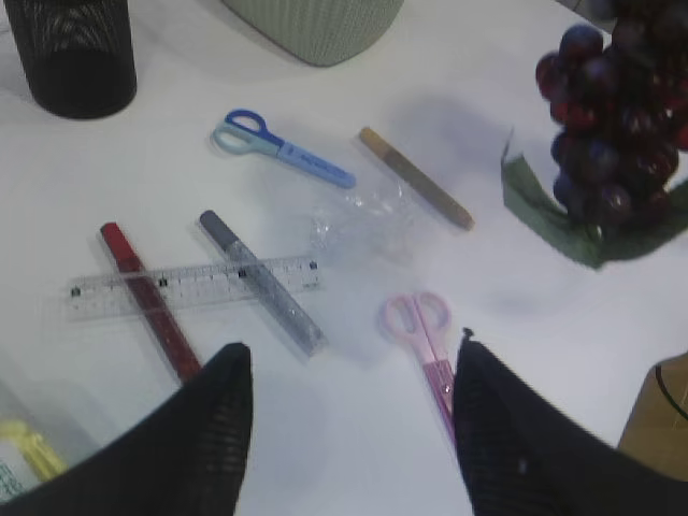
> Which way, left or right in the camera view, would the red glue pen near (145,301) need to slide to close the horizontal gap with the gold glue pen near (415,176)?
right
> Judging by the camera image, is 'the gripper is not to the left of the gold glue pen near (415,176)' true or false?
false
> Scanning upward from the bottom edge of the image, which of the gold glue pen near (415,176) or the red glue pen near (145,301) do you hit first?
the red glue pen
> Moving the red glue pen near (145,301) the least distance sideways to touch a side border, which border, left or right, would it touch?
left
